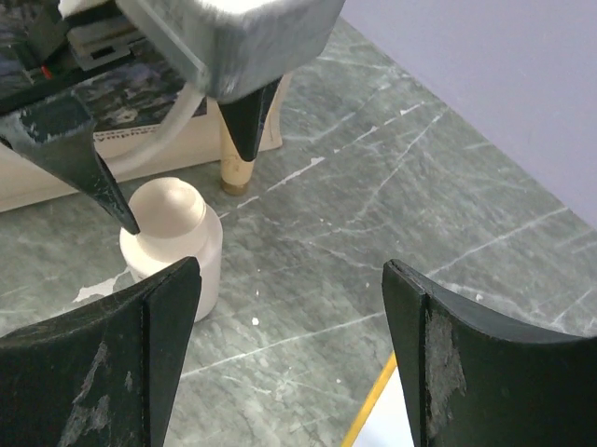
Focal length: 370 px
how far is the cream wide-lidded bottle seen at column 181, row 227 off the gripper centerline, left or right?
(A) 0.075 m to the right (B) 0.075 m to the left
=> B
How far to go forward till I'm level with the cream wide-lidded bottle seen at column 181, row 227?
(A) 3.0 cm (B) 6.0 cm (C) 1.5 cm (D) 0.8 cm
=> B
